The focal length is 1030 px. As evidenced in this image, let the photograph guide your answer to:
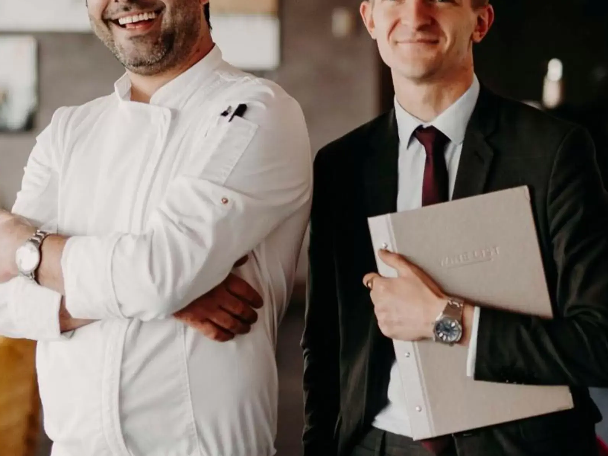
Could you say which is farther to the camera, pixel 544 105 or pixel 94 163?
pixel 544 105

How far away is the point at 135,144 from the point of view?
1.62 m

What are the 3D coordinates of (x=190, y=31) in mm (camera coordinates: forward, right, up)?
(1626, -180, 314)

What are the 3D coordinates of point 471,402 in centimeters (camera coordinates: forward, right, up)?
(141, 22, -23)

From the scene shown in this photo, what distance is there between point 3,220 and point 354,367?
61 centimetres

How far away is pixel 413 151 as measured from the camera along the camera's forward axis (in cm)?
154

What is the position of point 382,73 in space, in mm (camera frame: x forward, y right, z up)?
(8276, 619, 1233)

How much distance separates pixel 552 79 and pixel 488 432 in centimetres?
623

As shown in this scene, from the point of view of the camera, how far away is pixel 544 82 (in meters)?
8.72

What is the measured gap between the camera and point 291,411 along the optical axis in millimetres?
4882

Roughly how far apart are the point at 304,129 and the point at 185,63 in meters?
0.22

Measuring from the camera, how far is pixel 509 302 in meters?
1.42

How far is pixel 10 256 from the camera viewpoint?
1568mm

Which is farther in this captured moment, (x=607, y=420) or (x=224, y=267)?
(x=607, y=420)

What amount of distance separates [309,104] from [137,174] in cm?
644

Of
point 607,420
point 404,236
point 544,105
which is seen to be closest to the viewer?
point 404,236

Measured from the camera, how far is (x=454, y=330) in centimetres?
139

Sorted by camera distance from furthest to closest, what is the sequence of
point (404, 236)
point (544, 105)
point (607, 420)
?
point (544, 105), point (607, 420), point (404, 236)

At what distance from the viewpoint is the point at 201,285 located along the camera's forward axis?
149 centimetres

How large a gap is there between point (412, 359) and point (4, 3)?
22.7 feet

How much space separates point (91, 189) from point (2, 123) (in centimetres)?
646

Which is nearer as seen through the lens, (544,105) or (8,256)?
(8,256)

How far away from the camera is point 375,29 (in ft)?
5.04
